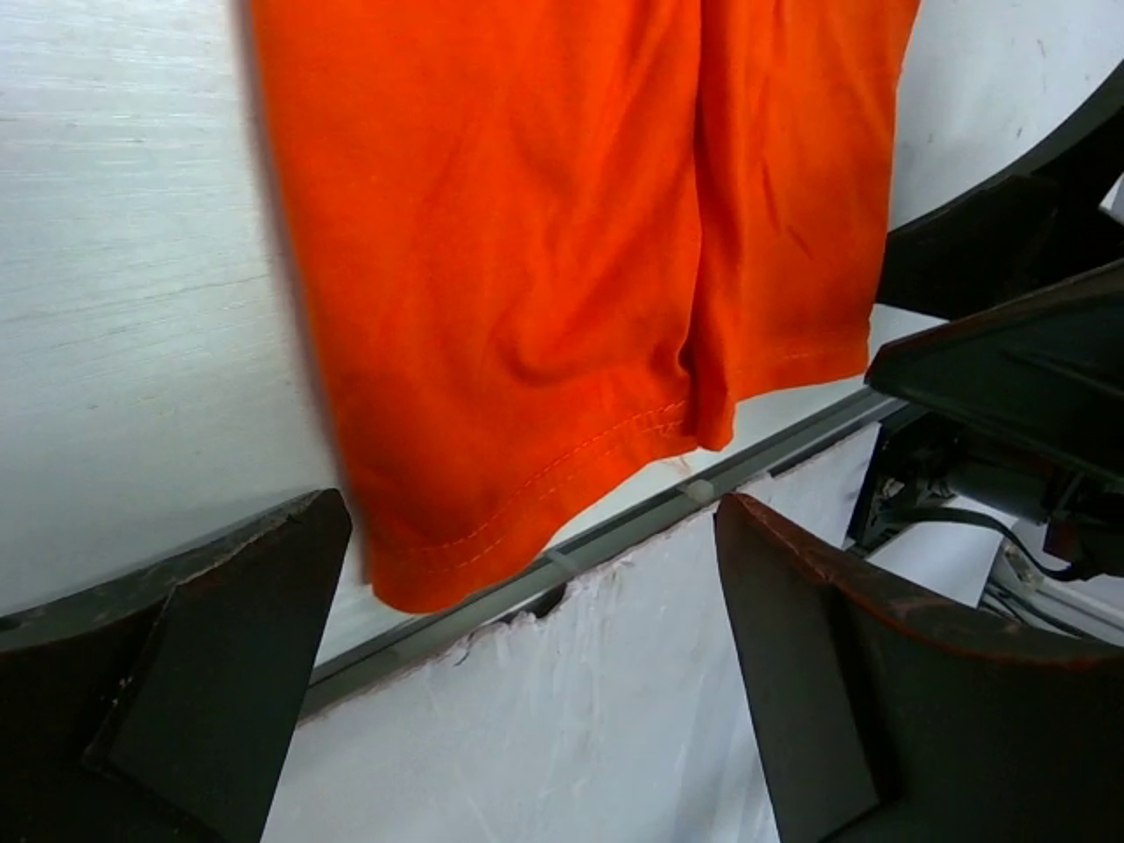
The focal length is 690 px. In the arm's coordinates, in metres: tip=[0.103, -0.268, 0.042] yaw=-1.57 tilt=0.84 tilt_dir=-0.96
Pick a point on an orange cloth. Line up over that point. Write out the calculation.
Orange cloth: at (587, 223)
Spot straight below the gripper: (488, 484)
Error right in the picture ~ 0.042 m
Error up in the picture ~ 0.052 m
Picture right, in the arm's axes = (cos(yaw), sin(yaw)) = (cos(-1.57), sin(-1.57)) = (0.001, -1.000)
Picture up, in the arm's axes = (-sin(yaw), cos(yaw)) = (1.000, 0.001)
Move = error right * picture right + error up * picture up = 0.042 * (0.001, -1.000) + 0.052 * (1.000, 0.001) = (0.052, -0.042) m
Goal = tip + move = (0.103, -0.268) + (0.052, -0.042) = (0.155, -0.310) m
Length of the move = sqrt(0.052**2 + (-0.042)**2) = 0.067 m
Lined up before moving (within 0.02 m)? 0.067 >= 0.02, so no
